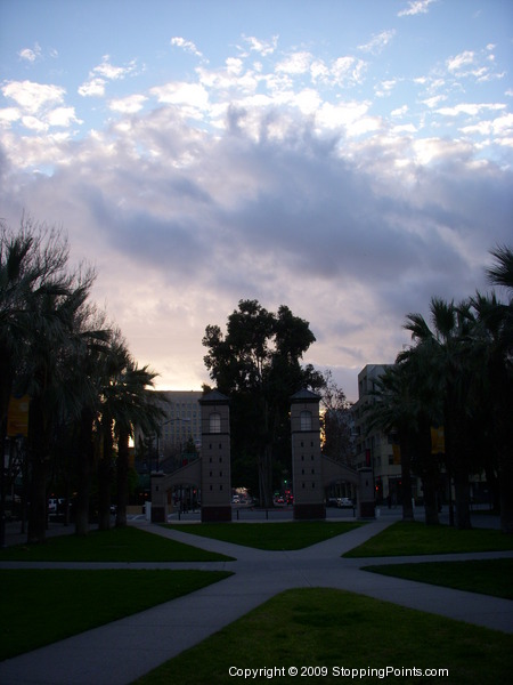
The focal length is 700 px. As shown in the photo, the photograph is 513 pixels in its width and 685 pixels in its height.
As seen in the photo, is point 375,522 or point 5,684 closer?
point 5,684

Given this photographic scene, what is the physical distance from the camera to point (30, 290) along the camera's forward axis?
2448 cm

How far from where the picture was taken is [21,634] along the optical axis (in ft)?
31.1

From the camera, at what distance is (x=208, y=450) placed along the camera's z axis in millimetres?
47062

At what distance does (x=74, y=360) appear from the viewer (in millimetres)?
28750

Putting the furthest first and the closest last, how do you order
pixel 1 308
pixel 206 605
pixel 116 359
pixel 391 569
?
1. pixel 116 359
2. pixel 1 308
3. pixel 391 569
4. pixel 206 605

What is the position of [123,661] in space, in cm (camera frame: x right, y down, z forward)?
(-153, 366, 808)

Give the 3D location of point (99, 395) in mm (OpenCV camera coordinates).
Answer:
(-8299, 2806, 37219)

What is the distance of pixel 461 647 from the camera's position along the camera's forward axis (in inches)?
315

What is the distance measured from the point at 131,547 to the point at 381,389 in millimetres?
23321

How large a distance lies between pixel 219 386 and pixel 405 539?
3686cm

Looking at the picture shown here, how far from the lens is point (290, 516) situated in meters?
55.2

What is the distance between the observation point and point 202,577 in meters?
16.3

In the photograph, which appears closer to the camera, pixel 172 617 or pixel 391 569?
pixel 172 617

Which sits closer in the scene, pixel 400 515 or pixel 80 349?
pixel 80 349

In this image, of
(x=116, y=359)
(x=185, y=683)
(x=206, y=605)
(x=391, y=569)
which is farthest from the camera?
(x=116, y=359)

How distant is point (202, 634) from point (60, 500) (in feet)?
227

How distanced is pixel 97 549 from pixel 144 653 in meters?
17.9

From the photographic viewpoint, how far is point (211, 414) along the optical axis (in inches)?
1884

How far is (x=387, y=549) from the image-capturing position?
22.1 metres

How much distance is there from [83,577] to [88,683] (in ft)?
33.2

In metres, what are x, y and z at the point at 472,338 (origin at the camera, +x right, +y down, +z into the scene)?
(8.48, -0.16, 27.59)

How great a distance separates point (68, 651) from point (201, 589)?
6.02m
